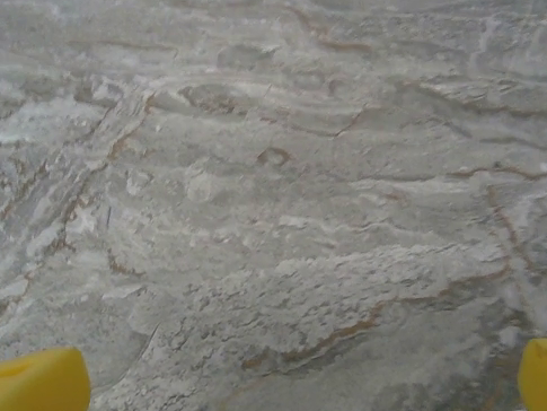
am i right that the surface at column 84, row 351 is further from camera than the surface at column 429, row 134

nope

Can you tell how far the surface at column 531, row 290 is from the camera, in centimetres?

I'd estimate 16.1 centimetres.

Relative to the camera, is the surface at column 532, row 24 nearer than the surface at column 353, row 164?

nope

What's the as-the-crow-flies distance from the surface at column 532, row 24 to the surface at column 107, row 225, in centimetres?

My estimate is 26.4 centimetres.

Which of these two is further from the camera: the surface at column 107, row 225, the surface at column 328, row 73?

The surface at column 328, row 73 is more distant.

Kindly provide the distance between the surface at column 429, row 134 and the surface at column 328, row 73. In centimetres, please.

Roughly 6.5 centimetres in a straight line.

